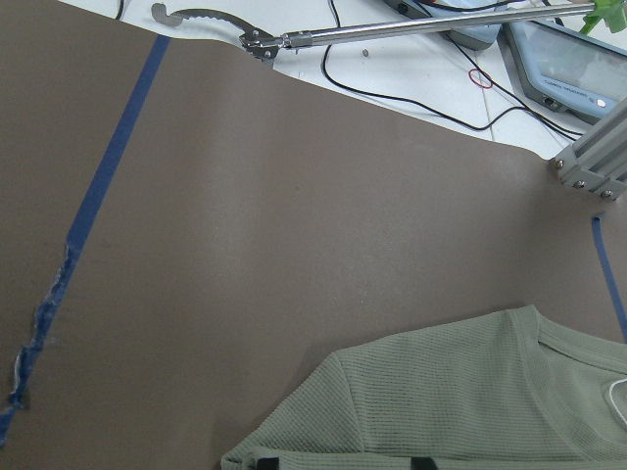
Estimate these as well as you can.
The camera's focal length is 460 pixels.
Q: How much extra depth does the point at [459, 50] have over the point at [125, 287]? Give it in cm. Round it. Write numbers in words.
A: Forty-seven centimetres
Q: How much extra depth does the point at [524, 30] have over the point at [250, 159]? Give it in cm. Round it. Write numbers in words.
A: Forty-four centimetres
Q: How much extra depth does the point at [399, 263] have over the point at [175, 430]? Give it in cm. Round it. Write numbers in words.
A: Ten centimetres
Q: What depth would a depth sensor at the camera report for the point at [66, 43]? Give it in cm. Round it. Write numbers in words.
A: Thirty-two centimetres
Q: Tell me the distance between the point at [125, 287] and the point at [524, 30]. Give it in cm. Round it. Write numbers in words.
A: Seventy-eight centimetres
